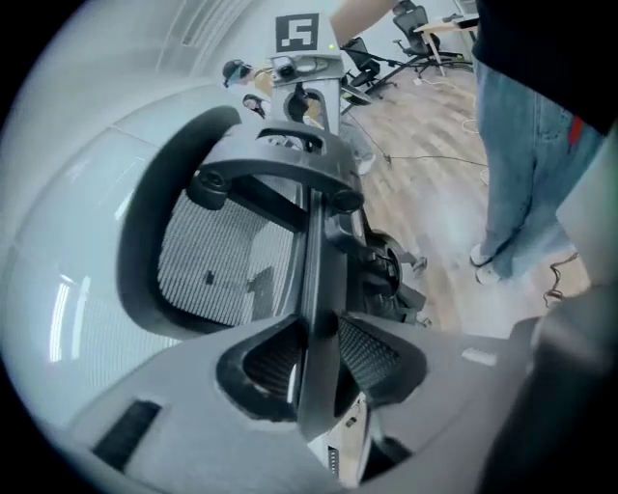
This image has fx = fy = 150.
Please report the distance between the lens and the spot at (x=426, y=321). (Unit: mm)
The depth is 689 millimetres.
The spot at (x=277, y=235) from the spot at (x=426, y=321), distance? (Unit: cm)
About 101 centimetres apart.
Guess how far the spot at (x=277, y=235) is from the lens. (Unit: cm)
That's 71 centimetres.
